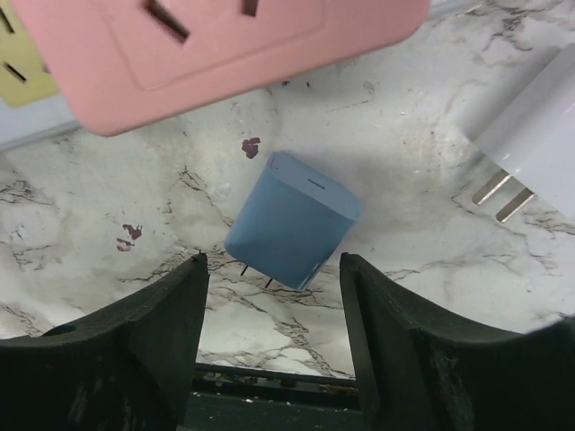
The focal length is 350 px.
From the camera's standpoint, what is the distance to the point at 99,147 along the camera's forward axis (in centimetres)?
16.1

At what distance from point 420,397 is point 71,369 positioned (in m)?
0.06

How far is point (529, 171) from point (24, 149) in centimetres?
21.3

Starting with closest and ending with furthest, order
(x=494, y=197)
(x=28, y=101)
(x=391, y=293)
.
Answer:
(x=391, y=293) < (x=28, y=101) < (x=494, y=197)

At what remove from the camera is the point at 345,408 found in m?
0.23

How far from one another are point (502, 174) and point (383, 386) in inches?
3.96

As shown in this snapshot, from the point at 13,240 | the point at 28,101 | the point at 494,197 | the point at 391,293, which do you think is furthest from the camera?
the point at 13,240

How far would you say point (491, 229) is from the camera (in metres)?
0.15

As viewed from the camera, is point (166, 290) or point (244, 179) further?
point (244, 179)

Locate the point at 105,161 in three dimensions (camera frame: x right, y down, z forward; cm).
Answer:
(-8.6, -2.7, 16.4)

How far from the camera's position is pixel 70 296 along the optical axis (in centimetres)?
20.8

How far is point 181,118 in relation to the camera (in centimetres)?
15.0

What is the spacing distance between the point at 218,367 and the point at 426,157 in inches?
6.94

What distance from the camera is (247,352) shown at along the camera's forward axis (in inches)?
8.30

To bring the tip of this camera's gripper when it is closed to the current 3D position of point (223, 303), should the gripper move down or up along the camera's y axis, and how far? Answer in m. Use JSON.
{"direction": "down", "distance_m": 0.028}

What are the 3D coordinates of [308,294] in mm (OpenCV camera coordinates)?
(10, 40, 185)

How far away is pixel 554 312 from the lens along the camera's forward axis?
0.559ft

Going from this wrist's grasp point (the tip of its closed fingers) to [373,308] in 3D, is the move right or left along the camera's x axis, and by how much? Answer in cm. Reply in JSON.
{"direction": "right", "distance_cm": 2.8}

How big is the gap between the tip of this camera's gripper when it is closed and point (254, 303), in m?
0.05

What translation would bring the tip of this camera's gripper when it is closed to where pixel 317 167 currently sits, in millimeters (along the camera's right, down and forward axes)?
(18, -41, 3)

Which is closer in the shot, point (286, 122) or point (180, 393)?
point (180, 393)

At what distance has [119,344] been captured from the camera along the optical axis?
2.83 inches

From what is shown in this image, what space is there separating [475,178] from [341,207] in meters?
0.06

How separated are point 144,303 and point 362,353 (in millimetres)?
67

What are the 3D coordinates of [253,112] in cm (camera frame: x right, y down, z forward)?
(-1.5, -4.3, 14.5)

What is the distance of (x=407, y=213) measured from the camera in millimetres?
157

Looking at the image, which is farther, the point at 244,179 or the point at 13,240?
the point at 13,240
